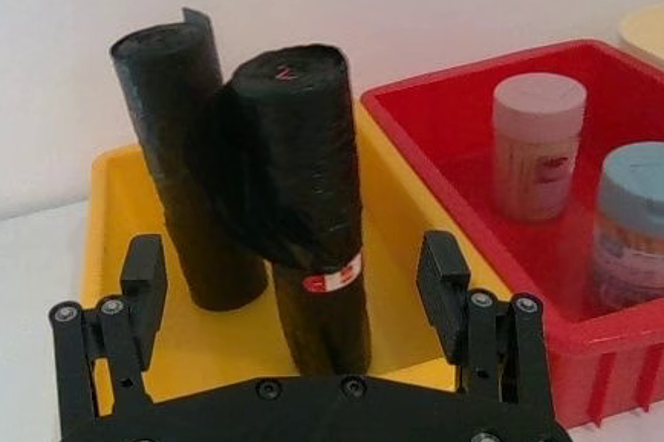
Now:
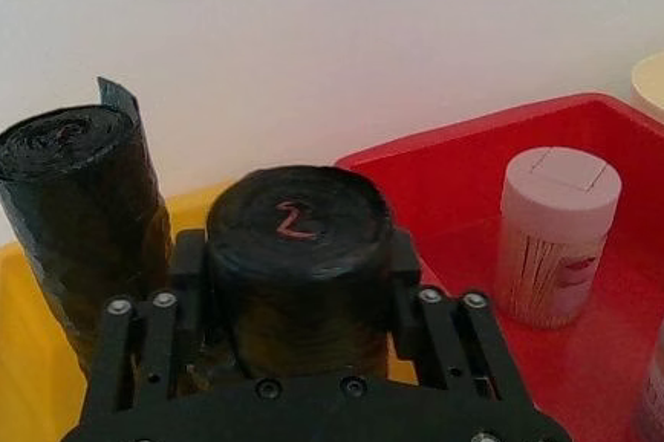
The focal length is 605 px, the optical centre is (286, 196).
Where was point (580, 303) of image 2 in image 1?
[560, 201]
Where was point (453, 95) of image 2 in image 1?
[466, 45]
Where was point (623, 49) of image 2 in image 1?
[621, 5]
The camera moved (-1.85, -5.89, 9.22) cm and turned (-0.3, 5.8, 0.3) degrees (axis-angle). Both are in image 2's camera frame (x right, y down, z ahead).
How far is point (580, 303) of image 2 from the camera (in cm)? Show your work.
Match in image 1: (560, 201)
Lens distortion: small
Corrected for the turn = (560, 201) rotated by (0.3, -5.8, -0.3) degrees = (489, 196)
Shift in y = 196 − 303 = -107 px
Pixels from centre = 196 − 196 = 0 px
Depth = (focal length × move down − pixels from centre × move ahead) ÷ shift = (605 × (-5.89) − 0 × 9.22) ÷ (-107) = (-3563.45 − 0) ÷ (-107) = -3563.45 ÷ (-107) = 33.3 cm
